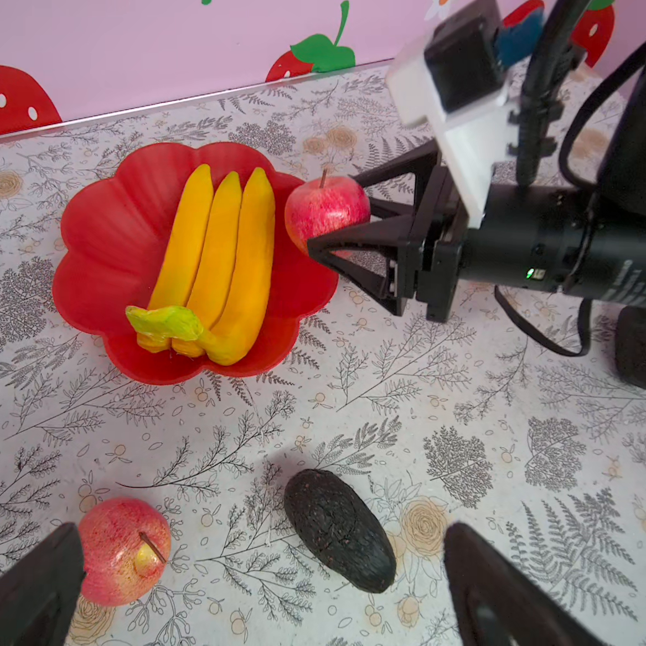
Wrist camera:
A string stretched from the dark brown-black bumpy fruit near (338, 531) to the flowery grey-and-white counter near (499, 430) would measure 19.1 centimeters.
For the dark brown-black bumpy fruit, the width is 4.8 centimeters.
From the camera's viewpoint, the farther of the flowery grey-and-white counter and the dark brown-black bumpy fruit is the flowery grey-and-white counter.
